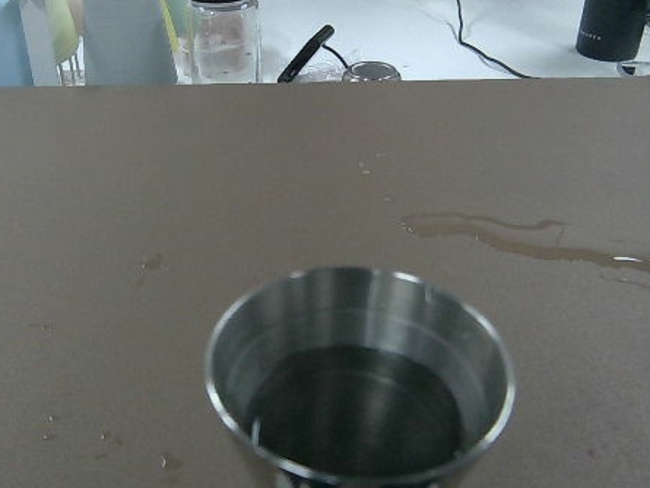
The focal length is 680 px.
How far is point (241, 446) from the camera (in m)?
0.153
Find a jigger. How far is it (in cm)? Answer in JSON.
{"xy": [361, 386], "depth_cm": 19.5}
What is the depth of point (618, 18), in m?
0.775
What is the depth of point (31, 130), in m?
0.434
